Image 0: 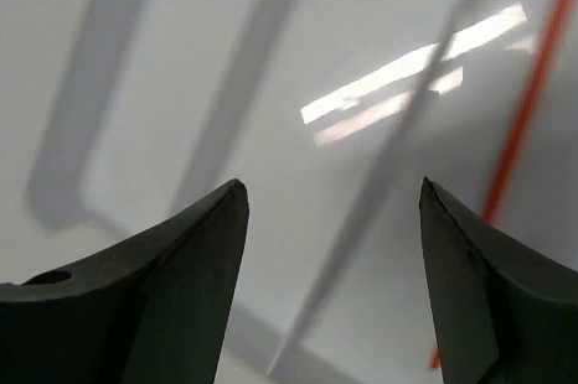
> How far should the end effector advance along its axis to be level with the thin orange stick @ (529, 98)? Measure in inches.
2.8 in.
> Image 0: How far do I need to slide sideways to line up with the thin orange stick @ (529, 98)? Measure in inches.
Right by 3.4 in.
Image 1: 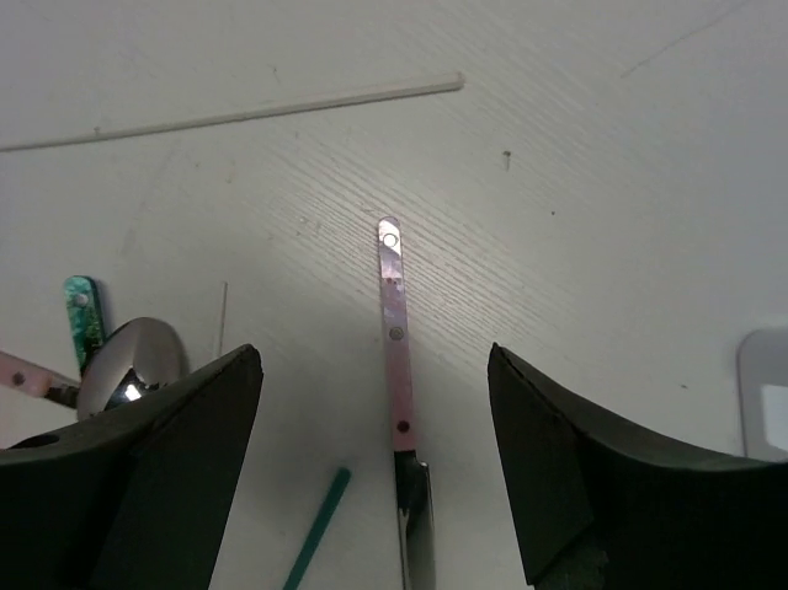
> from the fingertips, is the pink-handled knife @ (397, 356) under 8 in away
Yes.
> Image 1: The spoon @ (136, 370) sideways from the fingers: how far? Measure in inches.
Left by 4.4 in.
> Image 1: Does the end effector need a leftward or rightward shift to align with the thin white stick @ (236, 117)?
Left.
